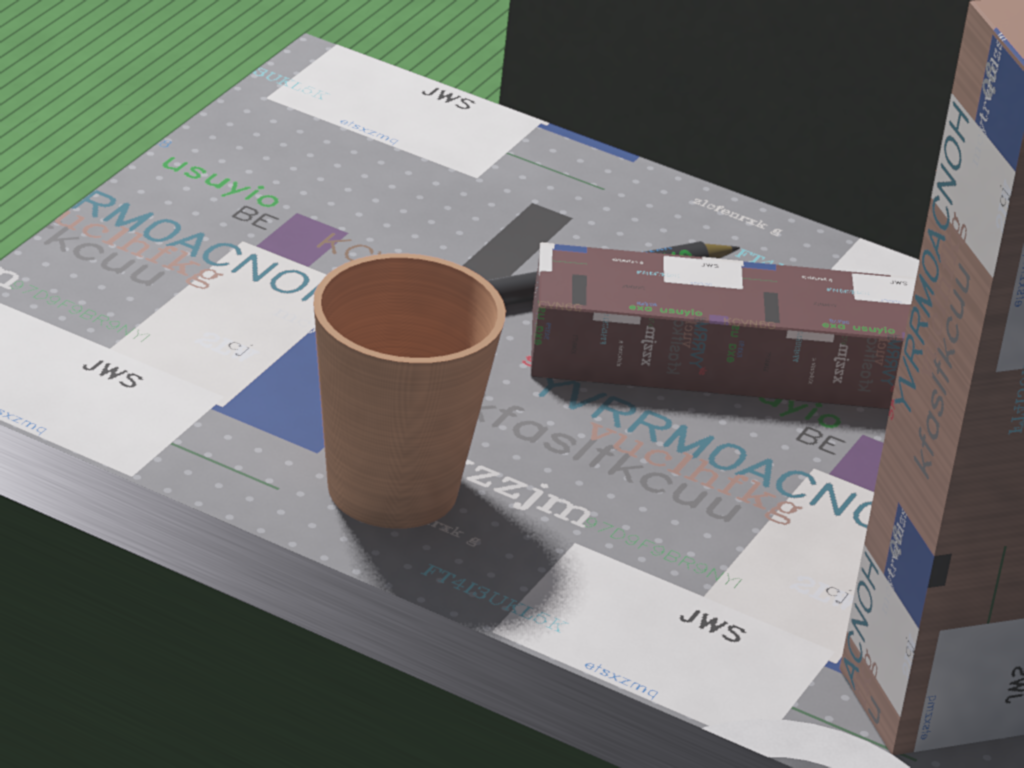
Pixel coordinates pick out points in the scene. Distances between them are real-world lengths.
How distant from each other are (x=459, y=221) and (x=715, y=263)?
0.14 metres

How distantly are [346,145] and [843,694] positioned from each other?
0.42m

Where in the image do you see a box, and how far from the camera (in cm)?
(718, 325), 144.5 cm

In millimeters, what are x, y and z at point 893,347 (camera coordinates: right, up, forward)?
(160, 15, 1449)

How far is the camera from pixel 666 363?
4.780 feet

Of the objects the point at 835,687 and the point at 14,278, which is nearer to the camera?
the point at 835,687

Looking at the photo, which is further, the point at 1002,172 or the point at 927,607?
the point at 927,607

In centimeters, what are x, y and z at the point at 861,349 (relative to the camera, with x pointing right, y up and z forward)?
(14.7, 1.5, 145.0)

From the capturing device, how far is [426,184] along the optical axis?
158.0 cm

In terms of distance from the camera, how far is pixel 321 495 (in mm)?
1383

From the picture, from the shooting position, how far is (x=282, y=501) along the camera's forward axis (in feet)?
4.52

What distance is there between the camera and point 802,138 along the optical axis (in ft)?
6.13

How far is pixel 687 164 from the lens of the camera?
6.280ft

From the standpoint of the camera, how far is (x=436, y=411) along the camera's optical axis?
1330mm

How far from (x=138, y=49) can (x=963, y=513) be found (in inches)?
93.44

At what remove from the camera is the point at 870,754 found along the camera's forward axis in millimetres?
1212

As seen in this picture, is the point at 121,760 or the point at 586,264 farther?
the point at 586,264

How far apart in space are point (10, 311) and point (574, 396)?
0.796 feet
